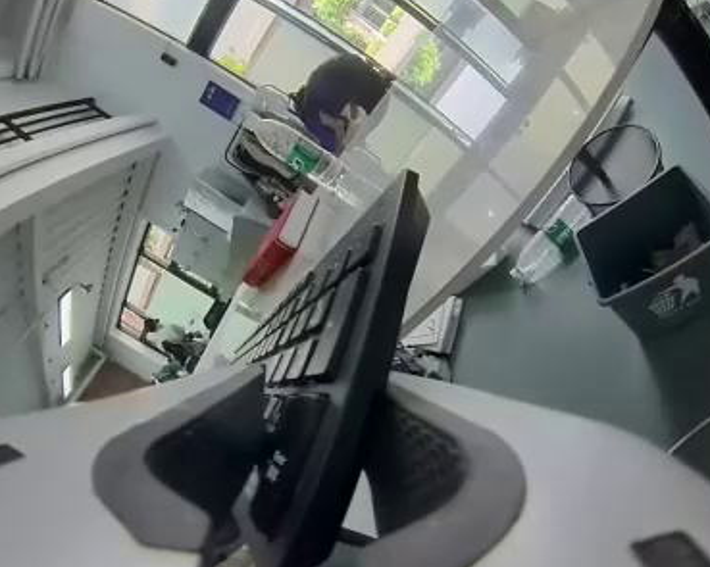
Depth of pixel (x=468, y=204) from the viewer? 6.7 inches
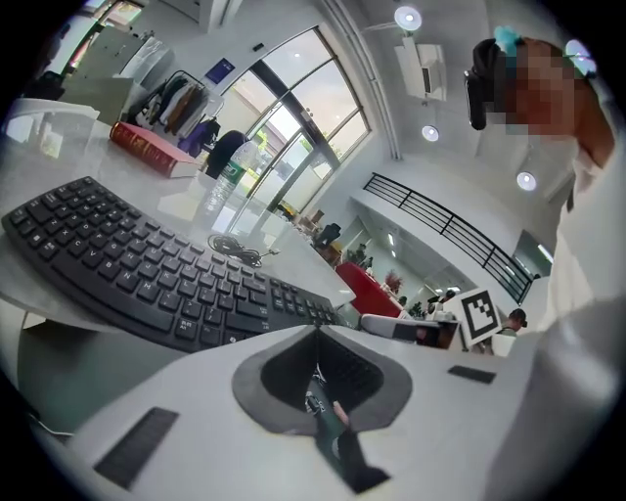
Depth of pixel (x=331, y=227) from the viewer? 150.9 inches
